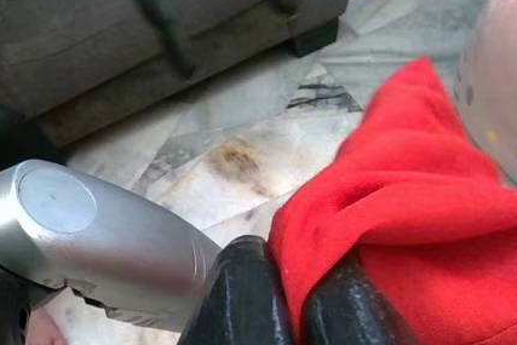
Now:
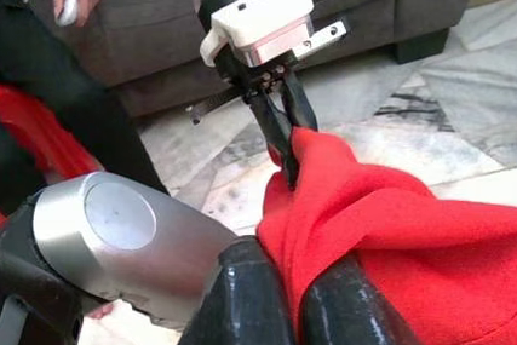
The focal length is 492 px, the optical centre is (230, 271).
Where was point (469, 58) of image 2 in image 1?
[361, 42]
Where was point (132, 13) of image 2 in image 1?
[30, 47]
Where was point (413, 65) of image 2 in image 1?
[312, 57]
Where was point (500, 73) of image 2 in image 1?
[392, 51]
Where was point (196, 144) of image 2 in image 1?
[120, 167]
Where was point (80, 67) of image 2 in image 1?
out of view
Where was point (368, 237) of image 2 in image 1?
on the gripper
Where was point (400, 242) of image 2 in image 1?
on the gripper
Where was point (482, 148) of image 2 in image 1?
hidden
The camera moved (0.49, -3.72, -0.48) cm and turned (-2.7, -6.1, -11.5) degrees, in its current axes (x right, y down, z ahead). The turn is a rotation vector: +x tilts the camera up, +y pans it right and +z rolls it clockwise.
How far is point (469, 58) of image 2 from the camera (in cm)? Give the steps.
Match in image 1: (361, 42)
Lens distortion: small
Corrected for the turn = (361, 42) rotated by (2.7, 6.1, 11.5) degrees = (471, 42)
Parallax in y = 42 - 58 = -16 px
Pixels from centre = 42 - 271 = -229 px
Depth = (focal length · move down - pixels from centre · move ahead) / parallax = (492 · (-3.72) - (-229) · (-0.48)) / (-16) = (-1830.24 - 109.92) / (-16) = -1940.16 / (-16) = 121.3 cm
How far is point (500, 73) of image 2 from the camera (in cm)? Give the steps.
Match in image 1: (392, 51)
Lens distortion: small
Corrected for the turn = (392, 51) rotated by (2.7, 6.1, 11.5) degrees = (503, 56)
Parallax in y = 56 - 73 = -17 px
Pixels from centre = 56 - 271 = -215 px
Depth = (focal length · move down - pixels from centre · move ahead) / parallax = (492 · (-3.72) - (-215) · (-0.48)) / (-17) = (-1830.24 - 103.2) / (-17) = -1933.44 / (-17) = 113.7 cm
